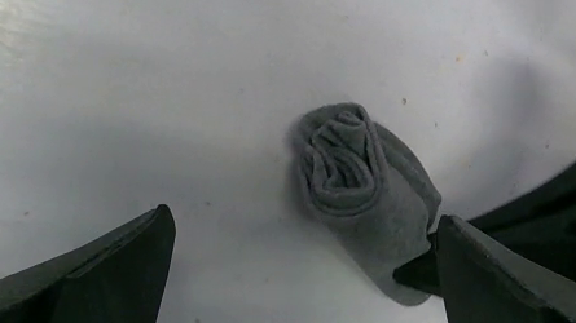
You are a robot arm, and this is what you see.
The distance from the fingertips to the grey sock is 70 millimetres.
